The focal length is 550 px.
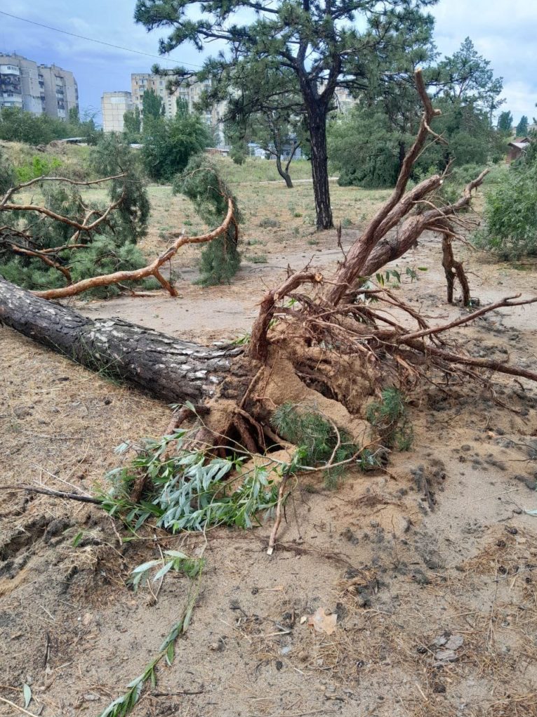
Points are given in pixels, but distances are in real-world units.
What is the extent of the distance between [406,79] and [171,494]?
1092cm

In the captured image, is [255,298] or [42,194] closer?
[255,298]

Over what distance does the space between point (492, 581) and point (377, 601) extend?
0.46 meters

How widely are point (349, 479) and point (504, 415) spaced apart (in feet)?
4.07

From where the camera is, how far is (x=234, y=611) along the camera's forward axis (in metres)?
2.09

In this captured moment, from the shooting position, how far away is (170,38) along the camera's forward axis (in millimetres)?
10536

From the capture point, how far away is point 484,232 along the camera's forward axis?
29.1 feet

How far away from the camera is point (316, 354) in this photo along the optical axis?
328cm

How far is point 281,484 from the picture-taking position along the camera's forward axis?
2568mm

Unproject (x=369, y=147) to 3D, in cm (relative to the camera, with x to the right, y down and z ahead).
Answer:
(473, -986, 2593)

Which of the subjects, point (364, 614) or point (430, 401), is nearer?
point (364, 614)

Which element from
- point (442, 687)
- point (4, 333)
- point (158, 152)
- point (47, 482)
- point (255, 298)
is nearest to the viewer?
point (442, 687)

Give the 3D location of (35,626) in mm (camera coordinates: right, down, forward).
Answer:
(-848, 973, 2015)

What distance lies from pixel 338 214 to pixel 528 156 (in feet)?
16.2

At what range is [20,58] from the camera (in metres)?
48.4

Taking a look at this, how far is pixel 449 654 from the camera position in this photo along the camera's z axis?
6.03 ft

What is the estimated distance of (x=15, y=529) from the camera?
2463 millimetres

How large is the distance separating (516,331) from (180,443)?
3.75 meters

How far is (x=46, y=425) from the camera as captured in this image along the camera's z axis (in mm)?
3387

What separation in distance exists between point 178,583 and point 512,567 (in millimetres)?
1322

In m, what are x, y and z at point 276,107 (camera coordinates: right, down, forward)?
(0.18, -5.44, 12.03)

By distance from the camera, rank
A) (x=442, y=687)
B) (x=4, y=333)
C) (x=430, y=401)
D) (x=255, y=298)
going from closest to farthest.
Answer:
1. (x=442, y=687)
2. (x=430, y=401)
3. (x=4, y=333)
4. (x=255, y=298)
